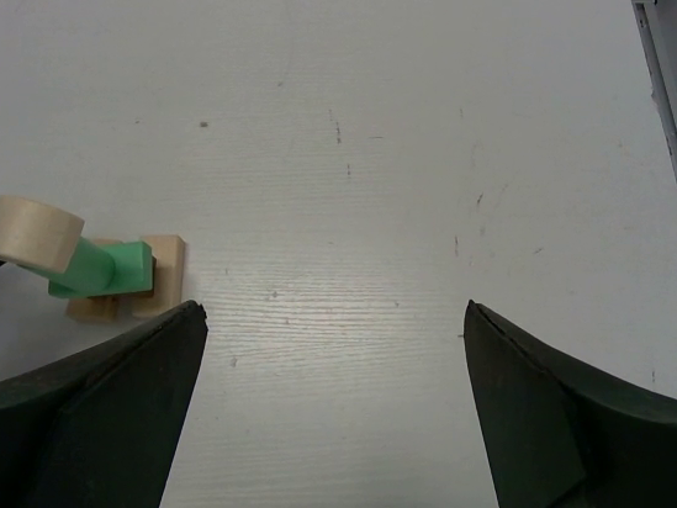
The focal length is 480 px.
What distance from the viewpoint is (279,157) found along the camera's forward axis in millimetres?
396

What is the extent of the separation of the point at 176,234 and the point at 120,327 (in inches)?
3.11

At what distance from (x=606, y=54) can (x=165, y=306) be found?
1.398ft

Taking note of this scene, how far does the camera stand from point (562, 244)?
1.210 ft

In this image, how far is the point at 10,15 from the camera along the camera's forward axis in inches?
17.38

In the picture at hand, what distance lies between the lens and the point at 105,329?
0.356 metres

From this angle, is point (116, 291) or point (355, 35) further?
point (355, 35)

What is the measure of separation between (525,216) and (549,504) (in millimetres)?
321

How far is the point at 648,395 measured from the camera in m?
0.080

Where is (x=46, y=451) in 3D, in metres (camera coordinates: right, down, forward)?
(-0.045, 0.030, 0.074)

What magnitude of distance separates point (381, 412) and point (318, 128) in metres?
0.229

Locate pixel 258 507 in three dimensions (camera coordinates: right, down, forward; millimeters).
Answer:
(-53, 168, 318)

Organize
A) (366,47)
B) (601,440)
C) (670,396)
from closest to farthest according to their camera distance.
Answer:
(601,440)
(670,396)
(366,47)

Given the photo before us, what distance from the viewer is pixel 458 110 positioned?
0.406m

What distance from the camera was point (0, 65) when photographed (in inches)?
16.75

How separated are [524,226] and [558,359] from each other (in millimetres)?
298

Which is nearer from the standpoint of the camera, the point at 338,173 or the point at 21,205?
the point at 21,205

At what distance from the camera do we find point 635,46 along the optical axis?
424 mm

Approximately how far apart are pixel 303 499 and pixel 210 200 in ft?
0.756

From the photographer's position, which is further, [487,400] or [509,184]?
[509,184]

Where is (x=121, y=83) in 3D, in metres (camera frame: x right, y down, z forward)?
(-0.186, -0.146, 0.419)

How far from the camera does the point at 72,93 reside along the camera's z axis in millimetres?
417

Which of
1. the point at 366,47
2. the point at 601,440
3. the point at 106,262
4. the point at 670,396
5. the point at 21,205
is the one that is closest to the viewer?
the point at 601,440
